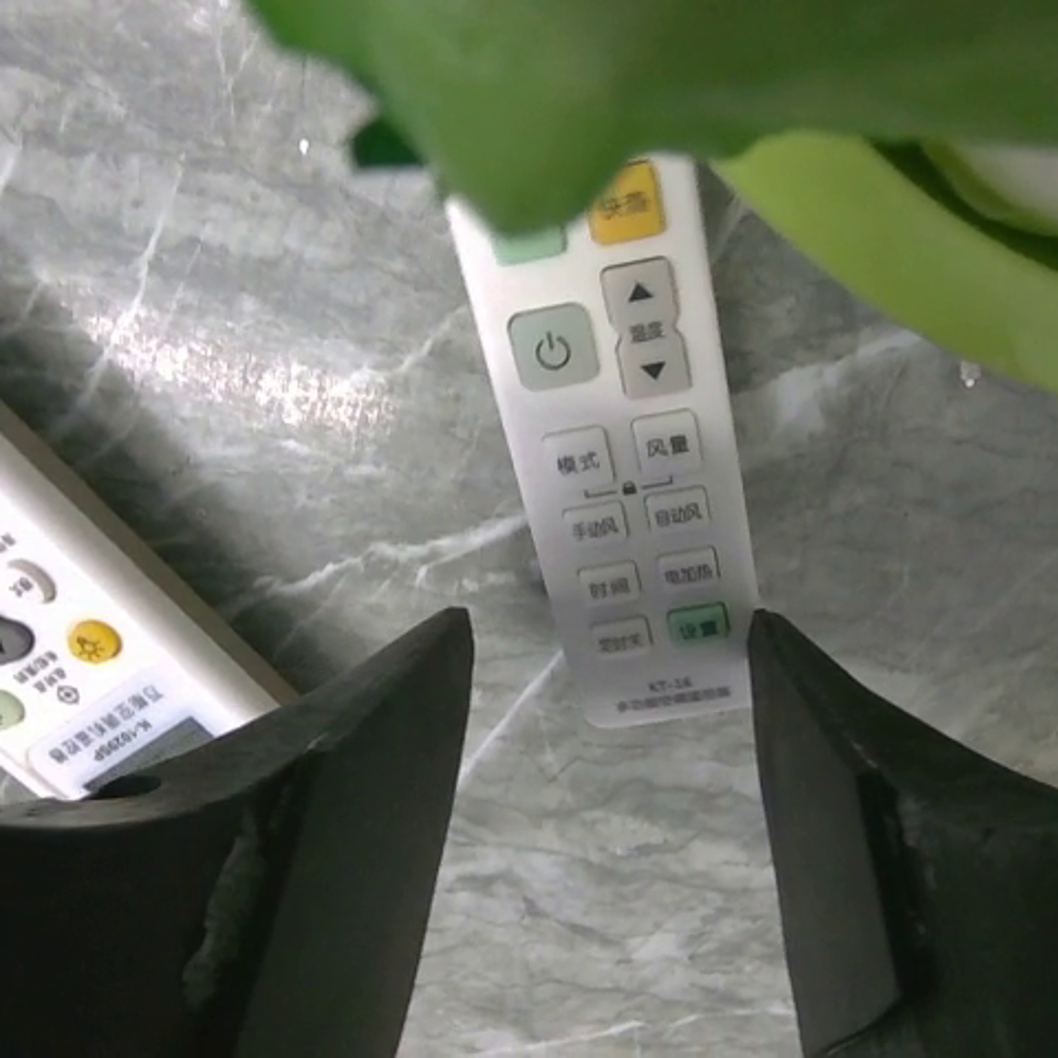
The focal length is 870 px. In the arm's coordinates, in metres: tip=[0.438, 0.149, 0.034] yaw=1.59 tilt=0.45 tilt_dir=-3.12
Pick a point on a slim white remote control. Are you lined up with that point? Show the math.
Slim white remote control: pixel (616, 477)
Going straight down, the gripper lands at: (605, 631)
Error right in the picture: about 0.003 m
Error up in the picture: about 0.031 m
Picture right, in the arm's axes = (cos(yaw), sin(yaw)) = (cos(1.59), sin(1.59)) = (-0.019, 1.000)
Picture up, in the arm's axes = (-sin(yaw), cos(yaw)) = (-1.000, -0.019)
Move = error right * picture right + error up * picture up = 0.003 * (-0.019, 1.000) + 0.031 * (-1.000, -0.019) = (-0.031, 0.002) m
Goal = tip + move = (0.438, 0.149) + (-0.031, 0.002) = (0.407, 0.151) m
Length of the move = sqrt((-0.031)^2 + 0.002^2) = 0.031 m
Lined up (within 0.02 m)? 0.031 >= 0.02, so no
